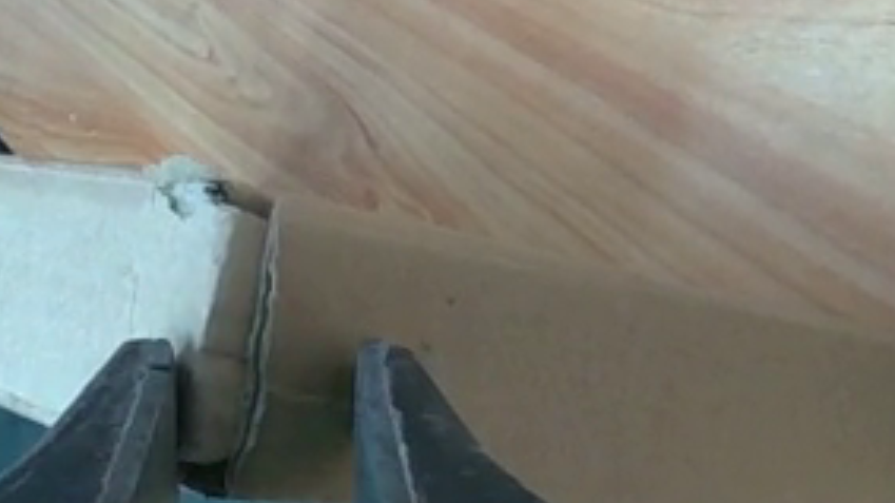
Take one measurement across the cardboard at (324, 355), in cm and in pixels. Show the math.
Real size ≈ 3.2 cm
Edge pixels: (291, 501), (357, 214)
Size in pixels = sqrt((357 - 291)^2 + (501 - 214)^2) = 294 px
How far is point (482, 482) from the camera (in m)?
0.099
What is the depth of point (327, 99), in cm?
34.8
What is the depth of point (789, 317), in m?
0.194
